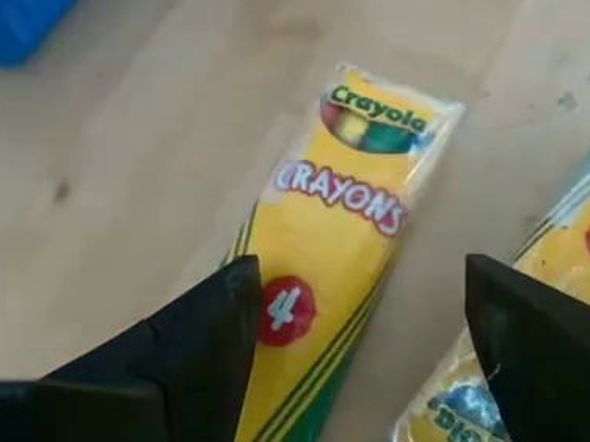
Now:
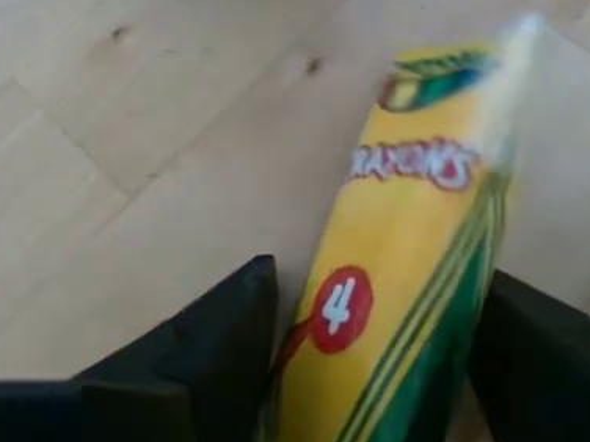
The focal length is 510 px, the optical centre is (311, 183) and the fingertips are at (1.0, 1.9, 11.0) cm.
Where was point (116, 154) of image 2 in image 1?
out of view
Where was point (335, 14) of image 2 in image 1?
[77, 140]
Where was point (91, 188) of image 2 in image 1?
out of view
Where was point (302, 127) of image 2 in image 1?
[61, 252]
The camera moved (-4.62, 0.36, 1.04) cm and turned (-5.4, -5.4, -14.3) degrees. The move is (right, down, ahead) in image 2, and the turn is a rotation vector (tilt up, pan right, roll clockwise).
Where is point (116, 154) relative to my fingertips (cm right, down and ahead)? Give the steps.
Same point in image 1: out of view, so can't triangulate
Depth by eye ≈ 11.2 cm
Right of the camera = (x - centre x) × depth / focal length = (116 - 311) × 11.2 / 510 = -4.3 cm
Down from the camera = (y - centre y) × depth / focal length = (154 - 183) × 11.2 / 510 = -0.6 cm
Offset = (right, down, depth) - fingertips = (-4.3, -0.6, 11.2) - (1.0, 1.9, 11.0) = (-5.3, -2.5, 0.2) cm
Between the fingers? no
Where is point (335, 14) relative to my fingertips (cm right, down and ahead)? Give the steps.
Same point in image 1: (77, 140)
Lens distortion: small
With the camera's turn undone = (77, 140) rotated by (5.4, 5.4, 14.3) degrees = (152, 44)
Shift in x = 152 - 335 = -183 px
Pixels from centre = 152 - 311 = -159 px
Depth = (focal length × move right - pixels from centre × move ahead) / shift = (510 × (-4.62) - (-159) × 1.04) / (-183) = (-2356.2 - (-165.36)) / (-183) = -2190.84 / (-183) = 12.0 cm
Right of the camera = (x - centre x) × depth / focal length = (335 - 311) × 12.0 / 510 = 0.6 cm
Down from the camera = (y - centre y) × depth / focal length = (14 - 183) × 12.0 / 510 = -4.0 cm
Offset = (right, down, depth) - fingertips = (0.6, -4.0, 12.0) - (1.0, 1.9, 11.0) = (-0.4, -5.9, 1.0) cm
Between the fingers? no
